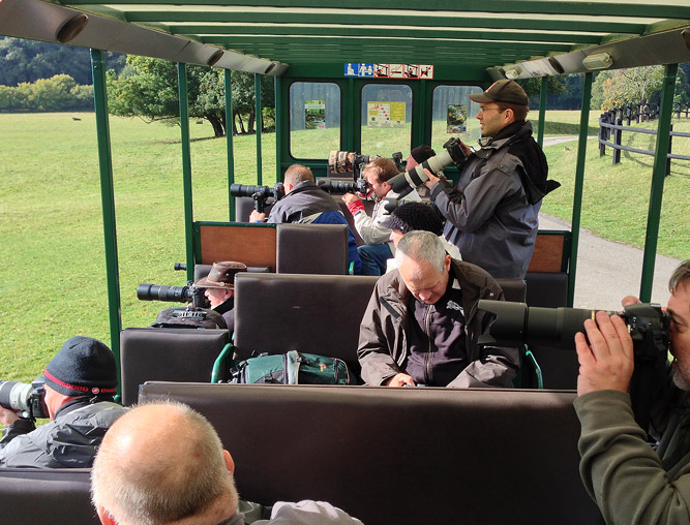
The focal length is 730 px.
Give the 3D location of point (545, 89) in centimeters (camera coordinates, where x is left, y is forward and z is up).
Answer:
(-229, 821, 198)

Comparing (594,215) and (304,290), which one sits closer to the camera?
(304,290)

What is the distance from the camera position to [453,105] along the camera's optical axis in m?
9.85

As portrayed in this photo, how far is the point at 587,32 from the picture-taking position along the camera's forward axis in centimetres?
434

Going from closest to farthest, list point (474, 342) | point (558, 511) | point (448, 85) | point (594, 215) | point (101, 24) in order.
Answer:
point (558, 511), point (474, 342), point (101, 24), point (448, 85), point (594, 215)

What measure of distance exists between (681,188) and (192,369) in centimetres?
1539

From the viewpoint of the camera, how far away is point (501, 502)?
2.15 meters

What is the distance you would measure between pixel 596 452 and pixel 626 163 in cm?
1895

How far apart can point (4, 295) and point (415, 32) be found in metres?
10.9

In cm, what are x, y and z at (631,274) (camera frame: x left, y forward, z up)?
(-492, 1219, -20)

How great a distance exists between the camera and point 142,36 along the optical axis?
4.28m

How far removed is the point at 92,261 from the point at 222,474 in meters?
15.0

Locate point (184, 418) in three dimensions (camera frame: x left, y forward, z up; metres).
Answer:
(0.33, 1.52, -0.32)

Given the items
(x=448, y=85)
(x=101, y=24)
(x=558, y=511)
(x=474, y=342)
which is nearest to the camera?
(x=558, y=511)

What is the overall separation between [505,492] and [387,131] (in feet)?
26.8

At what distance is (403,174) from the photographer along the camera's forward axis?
15.3 ft

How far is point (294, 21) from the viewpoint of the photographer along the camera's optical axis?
431 cm

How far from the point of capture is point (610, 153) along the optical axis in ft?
64.5

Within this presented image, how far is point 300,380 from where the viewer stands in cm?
314

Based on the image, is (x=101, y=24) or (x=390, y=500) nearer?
(x=390, y=500)

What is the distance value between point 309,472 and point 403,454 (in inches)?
11.5

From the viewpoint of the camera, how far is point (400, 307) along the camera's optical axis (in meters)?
3.13

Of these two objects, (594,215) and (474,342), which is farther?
(594,215)
